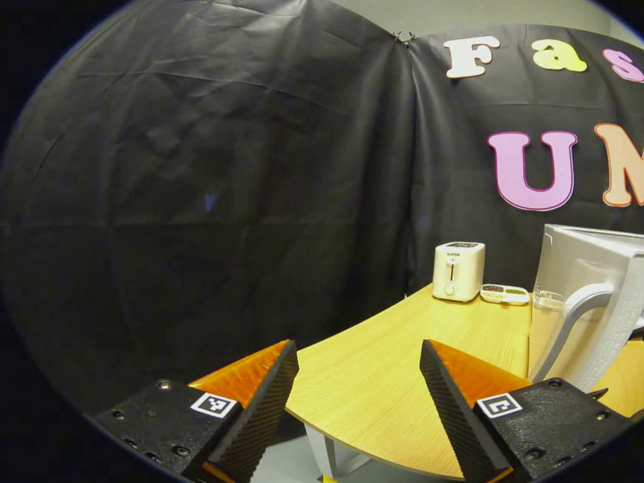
Q: in the picture how much farther away the spot at column 217, row 198 is than the spot at column 325, row 343
Tell me briefly.
A: Just about 77 millimeters.
Q: does the camera sit more than 400 millimeters from the spot at column 416, row 81
A: yes
Q: depth of the spot at column 268, row 330
Tell me briefly.
A: 580 millimeters or so.
Q: Which one's nearer, the spot at column 383, row 178 or the spot at column 220, row 70? Answer in a sentence.
A: I'd say the spot at column 220, row 70.
